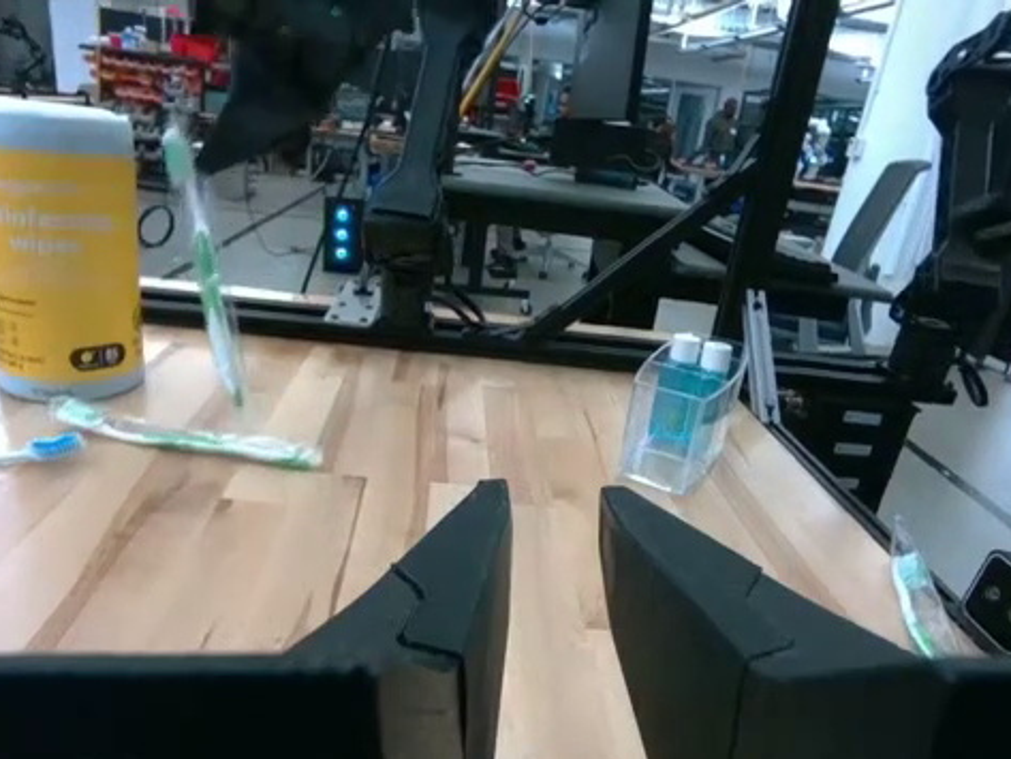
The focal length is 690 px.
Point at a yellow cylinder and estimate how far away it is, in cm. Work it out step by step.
Pixel: (52, 238)
Edges: (44, 104), (68, 396)
Apparent size = √((68 - 44)² + (396 - 104)²) = 293 px
Real size ≈ 18.5 cm
Distance from the camera = focal length × real size / apparent size = 690 × 18.5 / 293 = 43.6 cm
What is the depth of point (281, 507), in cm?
37.2
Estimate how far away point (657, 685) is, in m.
0.080
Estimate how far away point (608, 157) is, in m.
1.145
